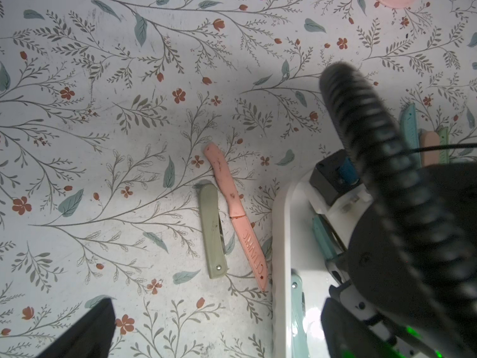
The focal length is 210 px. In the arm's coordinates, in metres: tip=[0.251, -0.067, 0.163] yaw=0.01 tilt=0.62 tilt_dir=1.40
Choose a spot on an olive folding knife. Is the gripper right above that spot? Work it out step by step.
Olive folding knife: at (212, 231)
Going straight down, the gripper lands at: (200, 254)
Offset right in the image ≈ 0.012 m
Offset up in the image ≈ 0.024 m
Image right, in the arm's axes = (cos(yaw), sin(yaw)) = (cos(0.01), sin(0.01)) = (1.000, 0.010)
Image up, in the arm's axes = (-sin(yaw), cos(yaw)) = (-0.010, 1.000)
Move = offset right × image right + offset up × image up = 0.012 × (1.000, 0.010) + 0.024 × (-0.010, 1.000) = (0.012, 0.024) m
Target = tip + move = (0.251, -0.067) + (0.012, 0.024) = (0.263, -0.043) m
Length of the move = √(0.012² + 0.024²) = 0.027 m
Lined up (within 0.02 m)? 0.027 ≥ 0.02, so no
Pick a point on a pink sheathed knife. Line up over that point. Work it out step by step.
Pink sheathed knife: at (237, 215)
Going straight down, the gripper lands at: (200, 254)
Offset right in the image ≈ 0.042 m
Offset up in the image ≈ 0.041 m
Image right, in the arm's axes = (cos(yaw), sin(yaw)) = (cos(0.01), sin(0.01)) = (1.000, 0.010)
Image up, in the arm's axes = (-sin(yaw), cos(yaw)) = (-0.010, 1.000)
Move = offset right × image right + offset up × image up = 0.042 × (1.000, 0.010) + 0.041 × (-0.010, 1.000) = (0.042, 0.041) m
Target = tip + move = (0.251, -0.067) + (0.042, 0.041) = (0.293, -0.026) m
Length of the move = √(0.042² + 0.041²) = 0.059 m
Lined up before moving (within 0.02 m)? 0.059 ≥ 0.02, so no
